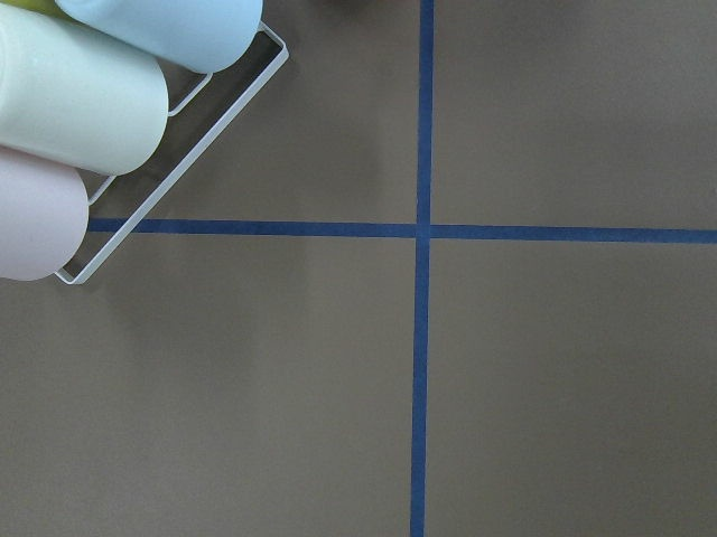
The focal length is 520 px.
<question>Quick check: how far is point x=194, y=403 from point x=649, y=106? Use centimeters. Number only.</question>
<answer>38.5</answer>
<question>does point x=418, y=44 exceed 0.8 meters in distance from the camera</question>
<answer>no</answer>
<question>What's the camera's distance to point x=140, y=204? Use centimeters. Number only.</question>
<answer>37.2</answer>
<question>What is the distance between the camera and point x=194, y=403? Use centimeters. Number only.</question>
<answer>37.0</answer>
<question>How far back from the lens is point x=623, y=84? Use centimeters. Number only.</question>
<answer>36.9</answer>
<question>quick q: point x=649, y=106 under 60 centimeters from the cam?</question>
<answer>yes</answer>
